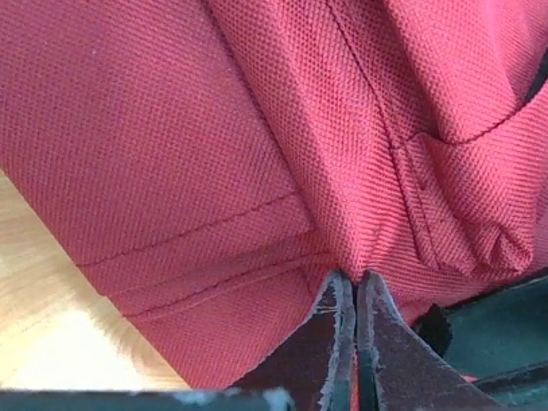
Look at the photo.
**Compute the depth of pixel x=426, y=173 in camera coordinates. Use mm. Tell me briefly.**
Pixel x=426, y=173 has a depth from the camera of 134 mm.

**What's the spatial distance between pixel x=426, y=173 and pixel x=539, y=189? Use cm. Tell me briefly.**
The actual distance between pixel x=426, y=173 and pixel x=539, y=189 is close to 3.3 cm.

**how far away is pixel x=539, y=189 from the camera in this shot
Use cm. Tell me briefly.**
The range from the camera to pixel x=539, y=189 is 14.1 cm.

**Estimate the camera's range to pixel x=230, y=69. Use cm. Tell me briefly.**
From where the picture was taken, pixel x=230, y=69 is about 12.7 cm away.

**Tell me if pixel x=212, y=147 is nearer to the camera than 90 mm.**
no

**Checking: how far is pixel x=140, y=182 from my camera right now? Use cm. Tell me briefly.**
The camera sees pixel x=140, y=182 at a depth of 13.9 cm.

